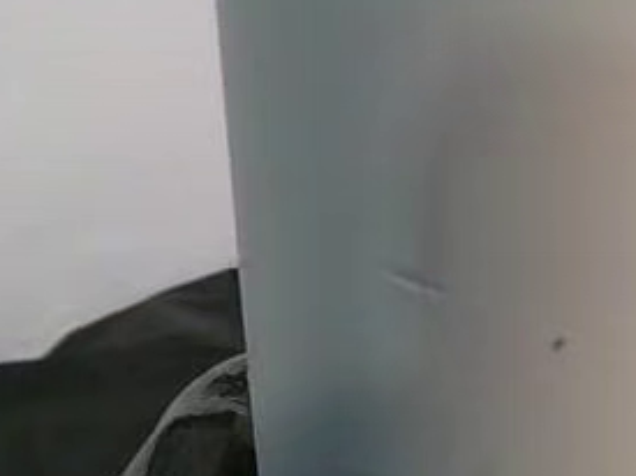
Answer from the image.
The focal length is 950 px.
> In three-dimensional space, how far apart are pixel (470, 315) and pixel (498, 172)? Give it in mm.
8
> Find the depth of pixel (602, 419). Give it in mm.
56
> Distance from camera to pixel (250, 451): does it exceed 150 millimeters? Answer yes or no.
no
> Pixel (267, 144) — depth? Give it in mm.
57
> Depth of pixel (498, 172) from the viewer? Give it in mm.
52
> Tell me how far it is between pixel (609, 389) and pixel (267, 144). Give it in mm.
25
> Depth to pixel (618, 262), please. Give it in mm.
54
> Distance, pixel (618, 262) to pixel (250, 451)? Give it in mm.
33
